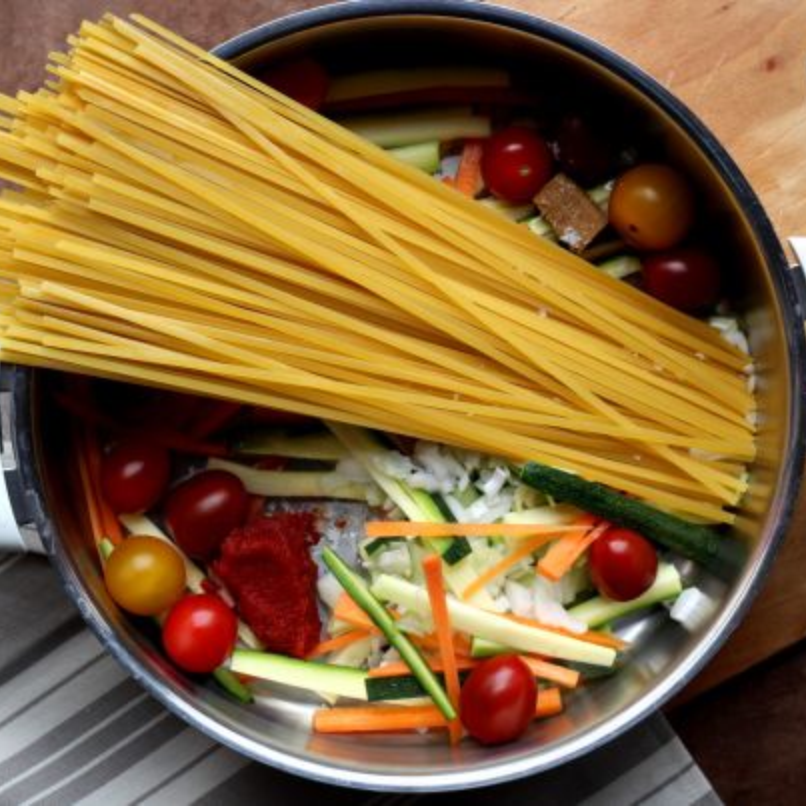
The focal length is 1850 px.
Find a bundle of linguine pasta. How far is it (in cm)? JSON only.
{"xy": [323, 281], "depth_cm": 54.9}
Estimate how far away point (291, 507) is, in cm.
59.8
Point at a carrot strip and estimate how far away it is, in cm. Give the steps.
Location: (405, 717)
Edge pixels: (313, 725), (563, 703)
Size in the image = √((563 − 313)² + (725 − 703)²) = 251 px
Actual size ≈ 7.7 cm
Distance = focal length × actual size ÷ size in the image = 1850 × 7.7 ÷ 251 = 56.8 cm
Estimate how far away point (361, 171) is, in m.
0.55
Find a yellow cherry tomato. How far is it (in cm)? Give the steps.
Location: (651, 207)
Edge pixels: (635, 169), (669, 247)
Size in the image = √((669 − 635)² + (247 − 169)²) = 85 px
Actual size ≈ 2.6 cm
Distance = focal length × actual size ÷ size in the image = 1850 × 2.6 ÷ 85 = 56.6 cm
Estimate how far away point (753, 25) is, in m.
0.57
